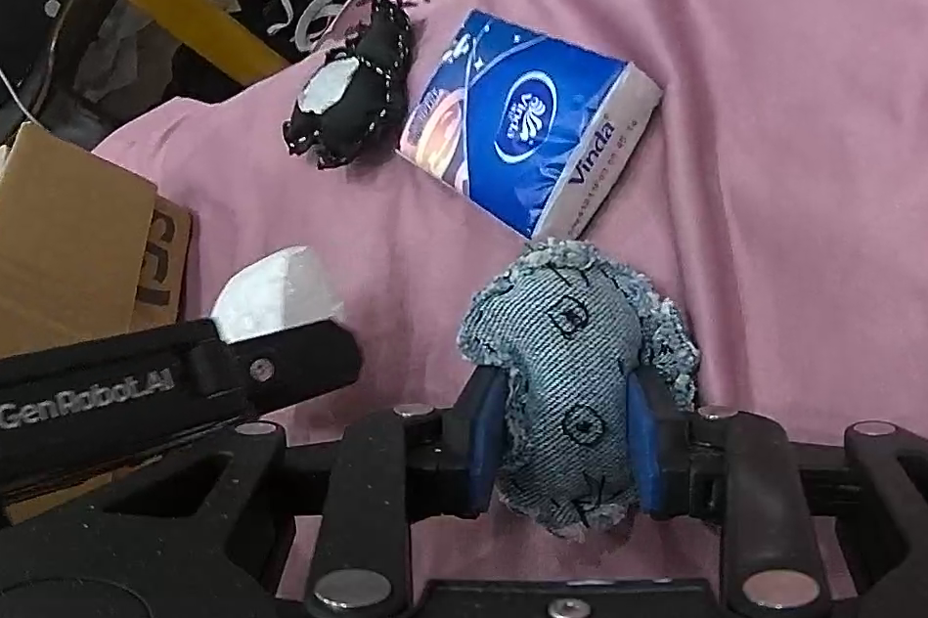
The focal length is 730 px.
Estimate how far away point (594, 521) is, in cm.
12.4
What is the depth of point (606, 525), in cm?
12.5
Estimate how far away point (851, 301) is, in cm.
14.6
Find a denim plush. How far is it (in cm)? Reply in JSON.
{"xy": [571, 370], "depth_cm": 12.8}
